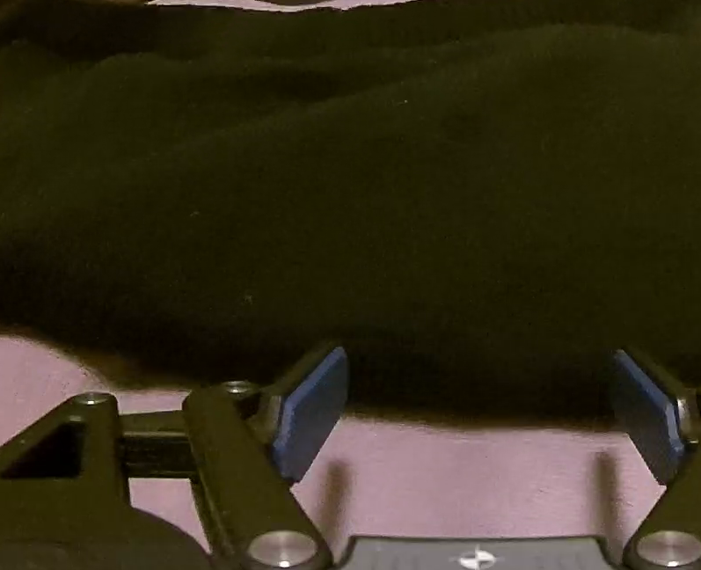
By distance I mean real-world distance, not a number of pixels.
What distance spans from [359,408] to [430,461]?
0.094 ft

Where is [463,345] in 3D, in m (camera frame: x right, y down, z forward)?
(0.031, 0.017, 0.181)

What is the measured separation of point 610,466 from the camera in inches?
6.64

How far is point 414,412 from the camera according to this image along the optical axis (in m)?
0.194

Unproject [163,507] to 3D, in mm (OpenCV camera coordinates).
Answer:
(-51, 59, 163)

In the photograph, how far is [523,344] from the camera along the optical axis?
0.581ft

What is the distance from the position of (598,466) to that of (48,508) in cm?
14.7

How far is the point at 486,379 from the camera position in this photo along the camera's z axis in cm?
18.0

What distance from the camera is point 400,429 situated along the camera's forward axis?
0.624 feet

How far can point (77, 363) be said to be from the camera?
21.6 cm

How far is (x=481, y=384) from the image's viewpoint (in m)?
0.182

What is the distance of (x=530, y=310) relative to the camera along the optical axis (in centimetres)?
18.0
